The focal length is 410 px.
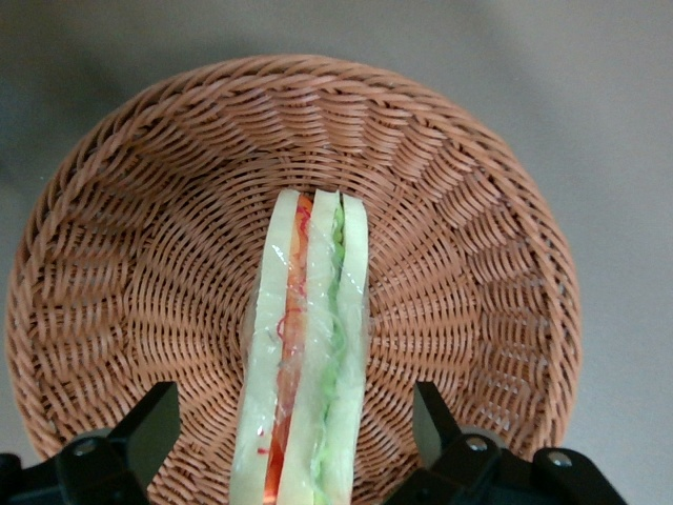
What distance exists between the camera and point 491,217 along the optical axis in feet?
0.698

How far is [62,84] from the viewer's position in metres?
0.241

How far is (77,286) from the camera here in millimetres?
224

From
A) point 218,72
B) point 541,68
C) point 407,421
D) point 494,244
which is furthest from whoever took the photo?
point 541,68

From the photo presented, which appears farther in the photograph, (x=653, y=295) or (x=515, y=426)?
(x=653, y=295)

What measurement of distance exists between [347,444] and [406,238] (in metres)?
0.125

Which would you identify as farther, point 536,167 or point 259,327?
point 536,167

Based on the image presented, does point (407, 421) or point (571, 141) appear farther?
point (571, 141)

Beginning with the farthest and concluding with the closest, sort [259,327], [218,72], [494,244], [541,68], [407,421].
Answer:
1. [541,68]
2. [494,244]
3. [218,72]
4. [259,327]
5. [407,421]

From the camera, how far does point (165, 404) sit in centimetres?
14.3

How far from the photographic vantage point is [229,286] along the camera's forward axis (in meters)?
0.245

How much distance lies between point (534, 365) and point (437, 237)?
87 millimetres

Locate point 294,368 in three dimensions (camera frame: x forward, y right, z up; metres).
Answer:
(0.154, -0.017, -0.042)

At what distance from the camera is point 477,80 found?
9.53 inches

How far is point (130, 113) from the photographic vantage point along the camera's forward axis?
0.191 meters

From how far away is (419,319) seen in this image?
0.797 feet

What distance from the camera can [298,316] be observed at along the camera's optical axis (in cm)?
16.9

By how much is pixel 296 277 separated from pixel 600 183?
0.201m

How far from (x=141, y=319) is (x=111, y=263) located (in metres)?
0.039

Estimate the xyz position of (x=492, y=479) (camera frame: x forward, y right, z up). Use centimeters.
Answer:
(10.1, 3.8, -5.5)

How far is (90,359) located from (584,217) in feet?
1.020

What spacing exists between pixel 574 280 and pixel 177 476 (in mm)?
253

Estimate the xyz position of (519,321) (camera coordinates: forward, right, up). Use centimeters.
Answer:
(22.3, 9.9, -3.5)
